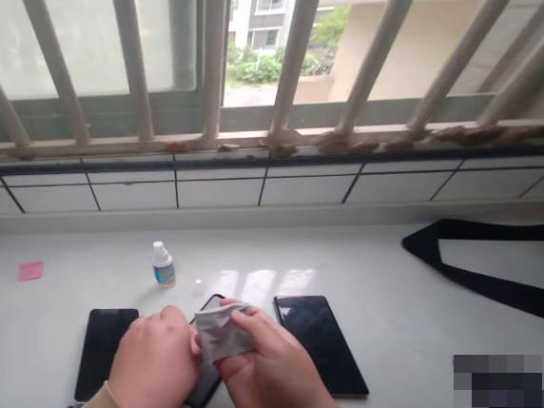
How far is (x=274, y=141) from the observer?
1.673 ft

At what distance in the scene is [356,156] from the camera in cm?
56.4

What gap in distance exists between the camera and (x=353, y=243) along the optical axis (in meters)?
0.62

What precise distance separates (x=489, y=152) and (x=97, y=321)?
670mm

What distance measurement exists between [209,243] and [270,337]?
0.32 metres

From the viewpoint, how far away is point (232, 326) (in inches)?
11.90

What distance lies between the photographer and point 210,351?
0.899 feet

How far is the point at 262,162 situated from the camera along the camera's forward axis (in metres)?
0.53

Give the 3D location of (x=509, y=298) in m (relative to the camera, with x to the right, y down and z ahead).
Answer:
(0.313, 0.182, 0.529)

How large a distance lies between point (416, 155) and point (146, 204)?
0.45 meters

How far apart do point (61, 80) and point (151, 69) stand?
8.47 inches

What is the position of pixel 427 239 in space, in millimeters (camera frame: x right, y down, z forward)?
(255, 90, 637)

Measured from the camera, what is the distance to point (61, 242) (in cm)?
50.3

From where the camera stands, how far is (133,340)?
258 mm

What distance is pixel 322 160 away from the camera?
554mm

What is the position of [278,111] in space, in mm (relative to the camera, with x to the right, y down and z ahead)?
(3, -172, 492)

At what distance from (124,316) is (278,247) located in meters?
0.32
